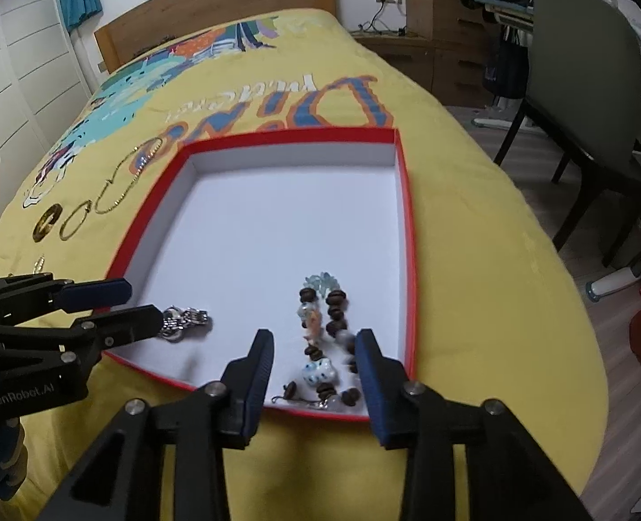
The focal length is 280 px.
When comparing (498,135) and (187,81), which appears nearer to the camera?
(187,81)

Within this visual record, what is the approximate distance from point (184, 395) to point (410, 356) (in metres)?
0.13

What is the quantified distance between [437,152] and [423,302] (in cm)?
17.9

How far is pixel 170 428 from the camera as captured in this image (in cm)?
5.6

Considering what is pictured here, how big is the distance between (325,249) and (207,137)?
241 millimetres

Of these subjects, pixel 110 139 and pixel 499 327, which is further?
pixel 110 139

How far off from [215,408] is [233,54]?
1.04 meters

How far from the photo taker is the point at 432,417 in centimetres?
6.2

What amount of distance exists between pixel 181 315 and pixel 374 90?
0.39 m

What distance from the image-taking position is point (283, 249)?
0.640 feet

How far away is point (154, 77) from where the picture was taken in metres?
0.77

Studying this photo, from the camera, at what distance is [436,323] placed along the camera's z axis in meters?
0.15

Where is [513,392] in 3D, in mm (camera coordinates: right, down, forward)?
(113, 76, 118)

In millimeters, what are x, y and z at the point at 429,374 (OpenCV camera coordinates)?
(60, 62, 132)

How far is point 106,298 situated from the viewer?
0.14 meters

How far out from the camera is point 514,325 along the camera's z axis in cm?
14.2

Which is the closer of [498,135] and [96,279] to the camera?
[96,279]

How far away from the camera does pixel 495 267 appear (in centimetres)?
16.7

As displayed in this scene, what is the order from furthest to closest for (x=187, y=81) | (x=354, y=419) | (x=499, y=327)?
(x=187, y=81)
(x=499, y=327)
(x=354, y=419)

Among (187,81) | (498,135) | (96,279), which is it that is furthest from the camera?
(498,135)

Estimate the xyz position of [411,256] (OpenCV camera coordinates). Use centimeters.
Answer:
(4.8, -0.2, 13.9)

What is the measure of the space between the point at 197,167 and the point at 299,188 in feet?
0.38

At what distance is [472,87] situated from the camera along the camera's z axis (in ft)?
4.04
